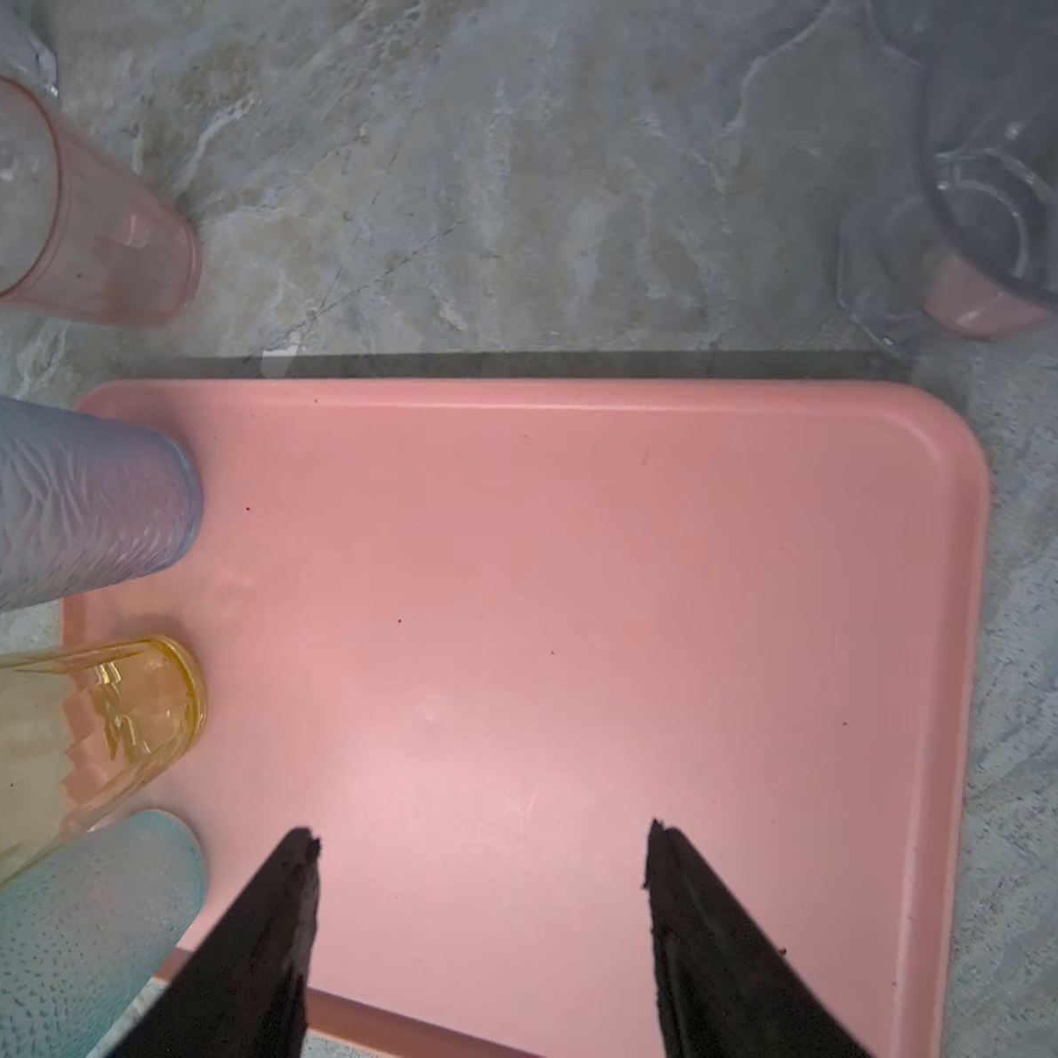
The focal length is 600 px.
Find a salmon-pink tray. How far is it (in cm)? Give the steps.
Pixel: (545, 614)
Edge pixels: (209, 718), (967, 720)
Size in pixels = sqrt((967 - 209)^2 + (720 - 718)^2) = 758 px
Actual size: about 30.2 cm
Depth = focal length * actual size / size in pixels = 600 * 30.2 / 758 = 23.9 cm
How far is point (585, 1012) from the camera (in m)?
0.242
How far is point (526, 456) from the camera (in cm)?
23.9
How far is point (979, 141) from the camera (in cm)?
19.8
